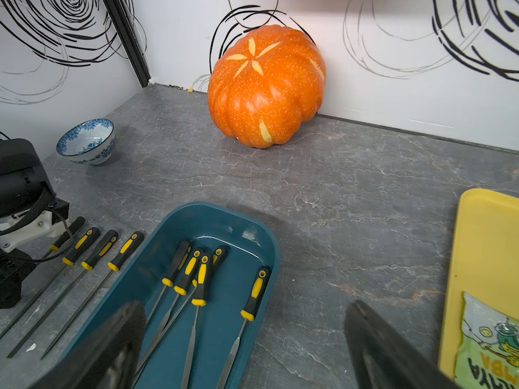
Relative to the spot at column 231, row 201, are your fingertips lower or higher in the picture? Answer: Lower
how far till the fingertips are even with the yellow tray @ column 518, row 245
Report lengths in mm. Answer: 166mm
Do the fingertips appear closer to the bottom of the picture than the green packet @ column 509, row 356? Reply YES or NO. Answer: NO
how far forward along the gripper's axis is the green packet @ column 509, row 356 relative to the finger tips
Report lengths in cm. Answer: 6.9cm
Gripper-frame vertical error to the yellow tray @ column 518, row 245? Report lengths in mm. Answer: Down by 110mm
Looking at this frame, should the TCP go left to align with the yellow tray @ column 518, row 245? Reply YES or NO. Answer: NO
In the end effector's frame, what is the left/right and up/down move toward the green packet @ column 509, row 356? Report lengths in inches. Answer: Right by 10.0in, down by 6.1in
